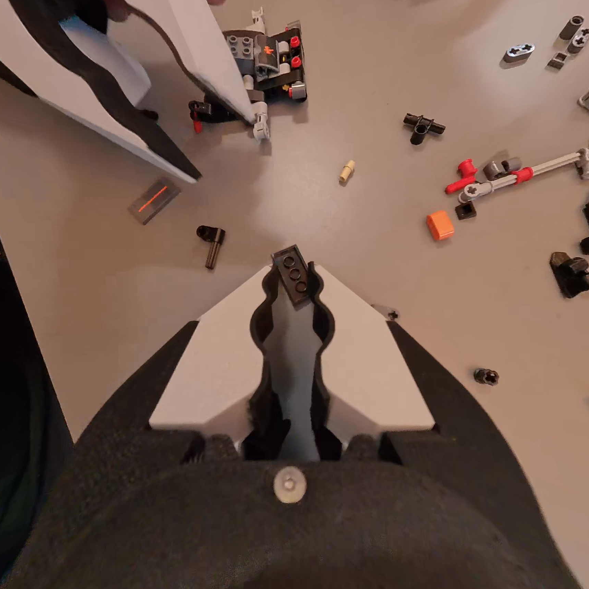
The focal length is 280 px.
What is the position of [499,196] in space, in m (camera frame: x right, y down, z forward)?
(0.113, -0.054, 0.153)

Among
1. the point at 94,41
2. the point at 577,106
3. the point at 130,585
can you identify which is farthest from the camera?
the point at 577,106

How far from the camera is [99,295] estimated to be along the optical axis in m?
0.169

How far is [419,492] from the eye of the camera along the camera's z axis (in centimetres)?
4.9

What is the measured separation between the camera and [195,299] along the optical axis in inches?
6.36

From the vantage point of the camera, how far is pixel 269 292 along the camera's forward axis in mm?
116

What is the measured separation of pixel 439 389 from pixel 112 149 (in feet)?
0.784

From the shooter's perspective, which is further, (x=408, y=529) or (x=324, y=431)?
(x=324, y=431)

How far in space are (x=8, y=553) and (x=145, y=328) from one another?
0.239 m

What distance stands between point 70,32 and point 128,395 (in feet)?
0.495

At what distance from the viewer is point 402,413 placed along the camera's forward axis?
0.066 m

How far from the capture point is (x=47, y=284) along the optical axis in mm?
175

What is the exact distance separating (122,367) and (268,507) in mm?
145

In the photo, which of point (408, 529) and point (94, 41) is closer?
point (408, 529)

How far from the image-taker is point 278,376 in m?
0.147

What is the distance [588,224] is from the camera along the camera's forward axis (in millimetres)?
144

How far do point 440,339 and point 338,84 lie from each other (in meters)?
0.172

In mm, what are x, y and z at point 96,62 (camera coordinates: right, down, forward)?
(-87, -102, 121)

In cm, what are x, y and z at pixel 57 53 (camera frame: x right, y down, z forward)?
(-8.8, -8.9, 10.2)

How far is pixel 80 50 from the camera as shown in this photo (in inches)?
4.32

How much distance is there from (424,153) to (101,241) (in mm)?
208

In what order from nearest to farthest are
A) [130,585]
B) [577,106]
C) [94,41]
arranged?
[130,585] < [94,41] < [577,106]

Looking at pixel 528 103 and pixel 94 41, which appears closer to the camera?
pixel 94 41
